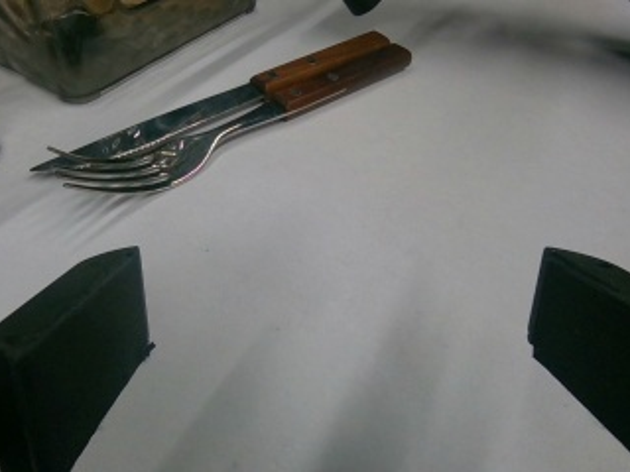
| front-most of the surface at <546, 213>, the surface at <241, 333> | the surface at <241, 333> |
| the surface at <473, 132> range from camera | 22.4 centimeters |
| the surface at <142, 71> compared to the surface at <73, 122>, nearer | the surface at <73, 122> |
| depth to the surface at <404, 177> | 19.3 centimeters |
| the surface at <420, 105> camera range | 23.3 centimeters |
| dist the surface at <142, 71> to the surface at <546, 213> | 20.6 centimeters |
